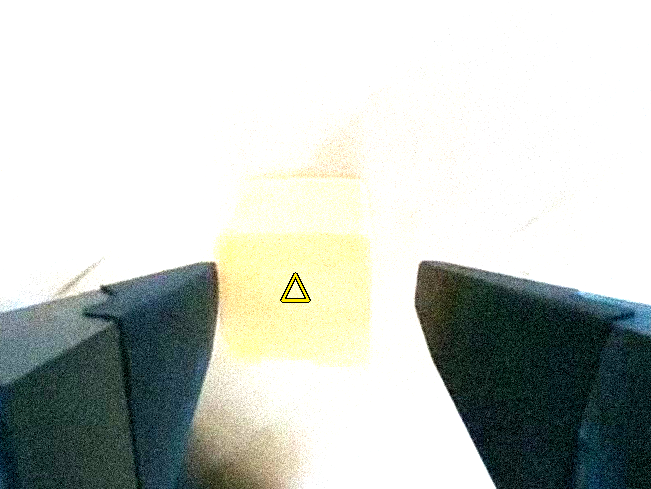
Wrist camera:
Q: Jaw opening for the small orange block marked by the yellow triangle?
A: about 1.1 inches
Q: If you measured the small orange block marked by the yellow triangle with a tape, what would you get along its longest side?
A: about 1.5 inches
